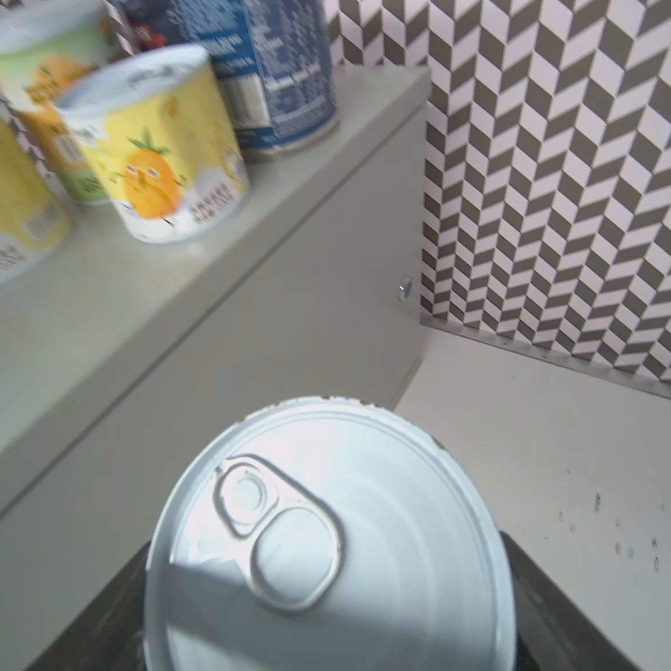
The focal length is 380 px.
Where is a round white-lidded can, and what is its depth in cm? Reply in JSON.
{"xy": [329, 557], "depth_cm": 7.9}
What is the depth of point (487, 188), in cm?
45.8
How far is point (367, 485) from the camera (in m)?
0.08
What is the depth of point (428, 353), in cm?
57.0
